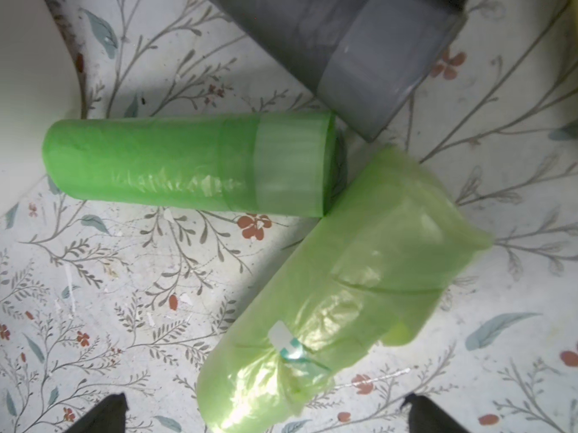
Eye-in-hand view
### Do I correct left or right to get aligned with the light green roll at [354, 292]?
right

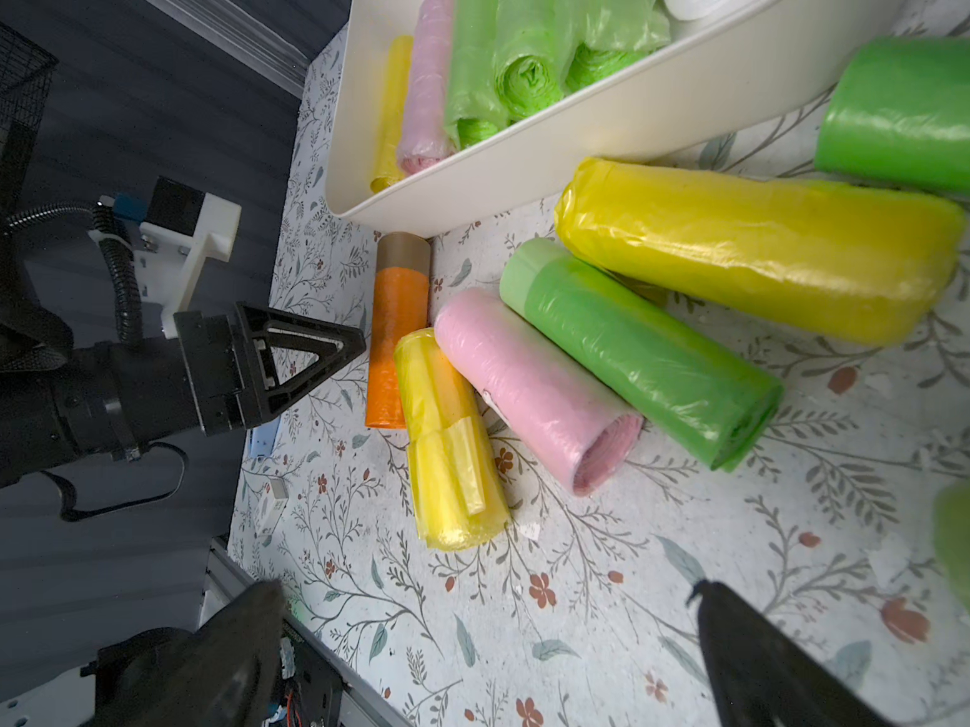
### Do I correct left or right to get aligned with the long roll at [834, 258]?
right

